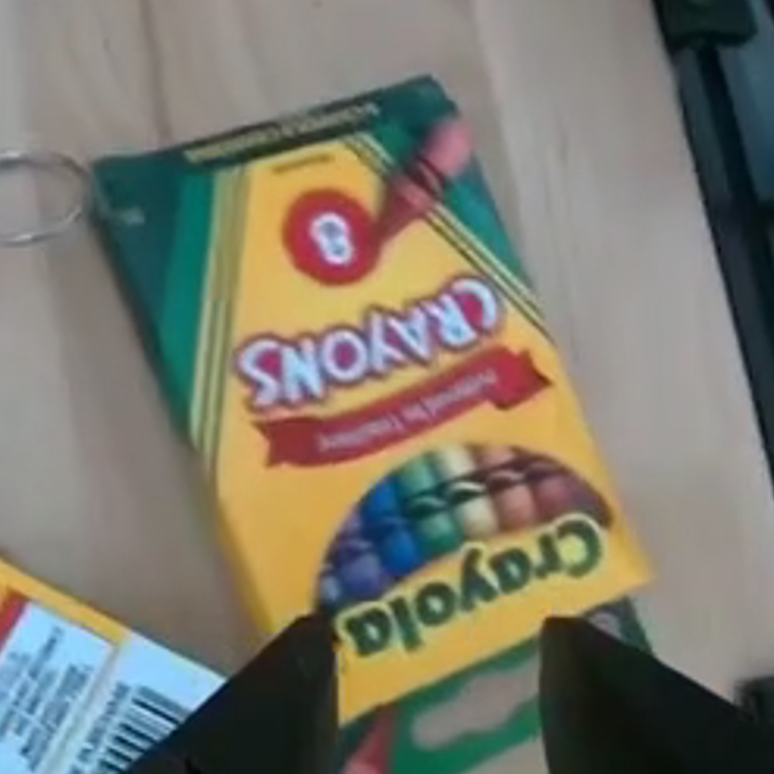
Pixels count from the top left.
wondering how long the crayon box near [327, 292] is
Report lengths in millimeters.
120 mm
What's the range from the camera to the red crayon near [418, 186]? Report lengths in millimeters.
186 mm
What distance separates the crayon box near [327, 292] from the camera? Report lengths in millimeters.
177 mm
